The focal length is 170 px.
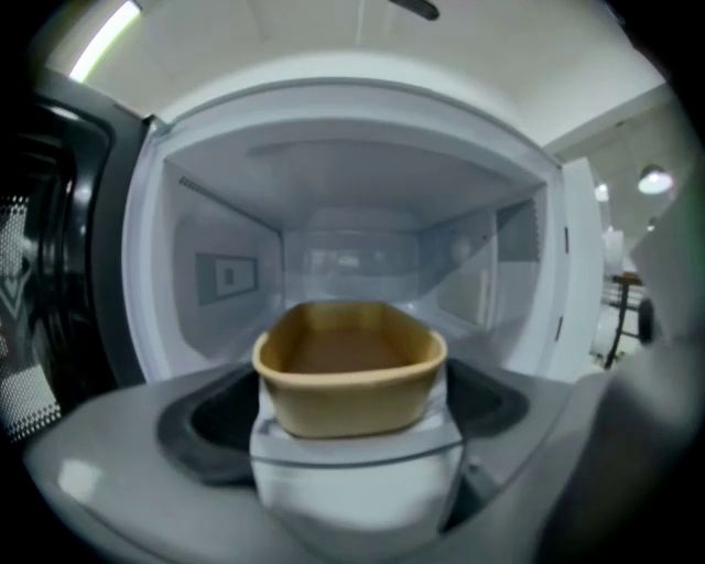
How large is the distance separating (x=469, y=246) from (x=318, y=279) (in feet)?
0.856

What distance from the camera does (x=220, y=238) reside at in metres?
0.148

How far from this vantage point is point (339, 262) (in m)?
0.325

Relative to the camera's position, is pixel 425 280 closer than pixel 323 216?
No

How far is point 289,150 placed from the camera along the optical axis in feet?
0.265

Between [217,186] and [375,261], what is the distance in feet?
0.915

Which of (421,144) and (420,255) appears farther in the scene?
(420,255)

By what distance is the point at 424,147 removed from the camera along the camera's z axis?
77 mm

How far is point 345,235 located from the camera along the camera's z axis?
1.039 ft

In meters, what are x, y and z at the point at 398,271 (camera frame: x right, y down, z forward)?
(0.091, -0.024, 0.339)

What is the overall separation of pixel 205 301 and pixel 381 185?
203 mm

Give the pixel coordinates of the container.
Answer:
(350, 370)

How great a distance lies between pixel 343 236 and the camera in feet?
1.039

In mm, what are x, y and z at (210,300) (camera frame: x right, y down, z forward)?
(-151, 18, 143)

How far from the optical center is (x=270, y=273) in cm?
28.2

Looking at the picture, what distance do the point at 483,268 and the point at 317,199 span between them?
0.196 metres

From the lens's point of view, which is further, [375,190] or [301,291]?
[301,291]

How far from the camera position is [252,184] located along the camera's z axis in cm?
11.4
